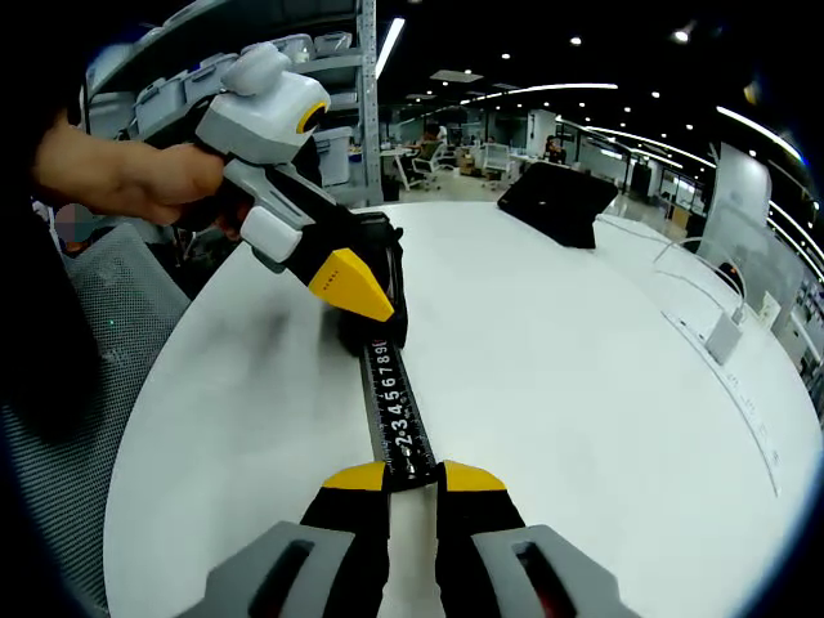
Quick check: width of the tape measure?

2.4 centimeters

